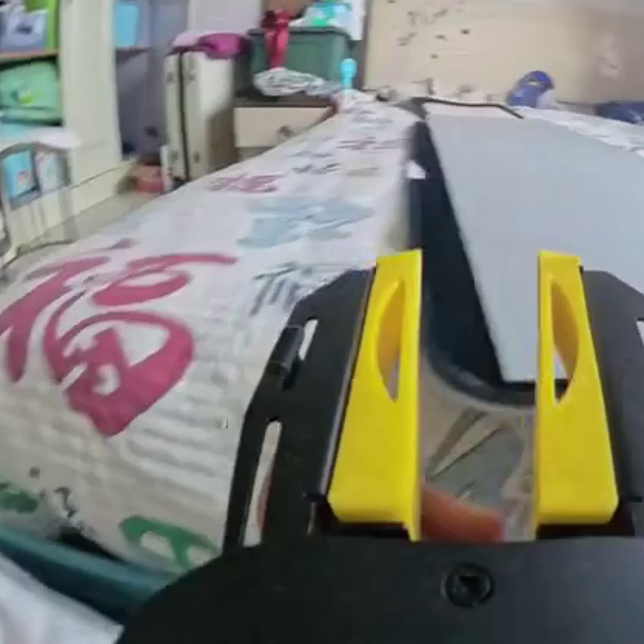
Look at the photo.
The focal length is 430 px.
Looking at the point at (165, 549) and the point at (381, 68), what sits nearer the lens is the point at (165, 549).
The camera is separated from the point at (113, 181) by 2.79 metres.
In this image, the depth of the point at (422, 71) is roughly 2.37 metres.
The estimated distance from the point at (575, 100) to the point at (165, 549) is 3.03 metres.
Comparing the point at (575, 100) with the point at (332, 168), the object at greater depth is the point at (575, 100).
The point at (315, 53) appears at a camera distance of 2.20 metres.
